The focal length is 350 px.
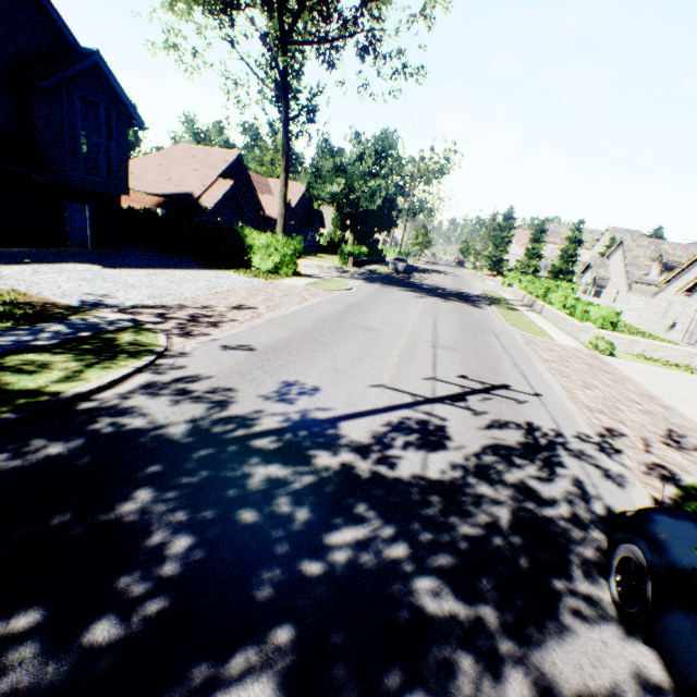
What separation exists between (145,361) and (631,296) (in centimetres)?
4027

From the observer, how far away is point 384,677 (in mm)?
2703

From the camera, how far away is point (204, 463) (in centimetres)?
462

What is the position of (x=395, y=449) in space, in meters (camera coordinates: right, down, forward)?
(0.77, 1.65, 5.70)

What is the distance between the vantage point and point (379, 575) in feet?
11.5

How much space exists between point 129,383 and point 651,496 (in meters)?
9.04

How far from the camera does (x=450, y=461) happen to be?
563cm

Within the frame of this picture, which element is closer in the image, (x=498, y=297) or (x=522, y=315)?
(x=522, y=315)

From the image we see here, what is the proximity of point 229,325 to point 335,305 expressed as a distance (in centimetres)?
626

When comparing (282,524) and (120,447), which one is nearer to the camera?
(282,524)

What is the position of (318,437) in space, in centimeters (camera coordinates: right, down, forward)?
(-49, 144, 564)

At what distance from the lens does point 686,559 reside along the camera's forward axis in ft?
9.91

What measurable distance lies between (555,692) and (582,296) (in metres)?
46.7

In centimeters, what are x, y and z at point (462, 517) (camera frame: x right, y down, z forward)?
(146, 218, 448)

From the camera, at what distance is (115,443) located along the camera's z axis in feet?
15.4

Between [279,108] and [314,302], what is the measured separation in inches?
512

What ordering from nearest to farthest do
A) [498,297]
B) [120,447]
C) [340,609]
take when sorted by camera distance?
1. [340,609]
2. [120,447]
3. [498,297]

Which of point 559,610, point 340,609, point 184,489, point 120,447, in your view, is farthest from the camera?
point 120,447

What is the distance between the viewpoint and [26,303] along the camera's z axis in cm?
923

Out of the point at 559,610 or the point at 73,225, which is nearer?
the point at 559,610

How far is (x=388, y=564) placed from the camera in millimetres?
3652

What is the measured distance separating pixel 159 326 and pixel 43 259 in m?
9.85

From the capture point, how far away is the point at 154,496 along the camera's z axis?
3.98 meters
